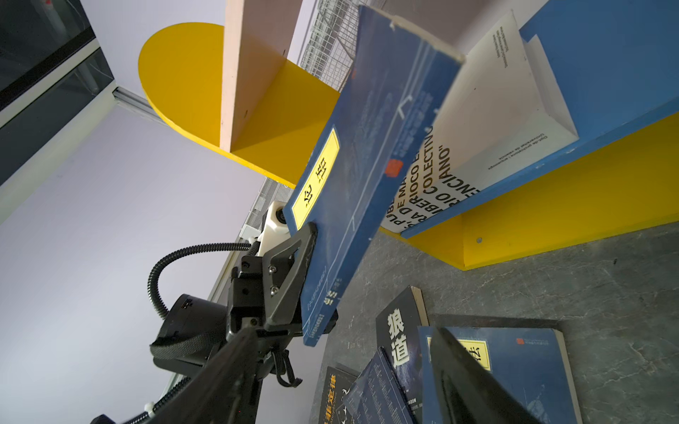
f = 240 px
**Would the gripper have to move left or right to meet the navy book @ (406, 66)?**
Right.

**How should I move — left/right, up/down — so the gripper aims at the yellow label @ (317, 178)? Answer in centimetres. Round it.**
Left by 2 centimeters, up by 1 centimeter.

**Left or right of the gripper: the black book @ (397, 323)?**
Right.

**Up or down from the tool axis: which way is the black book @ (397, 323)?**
Go down.

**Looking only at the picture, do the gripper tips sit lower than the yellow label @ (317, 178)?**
Yes.

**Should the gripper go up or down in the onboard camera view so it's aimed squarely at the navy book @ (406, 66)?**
Up.

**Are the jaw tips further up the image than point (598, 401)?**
Yes.

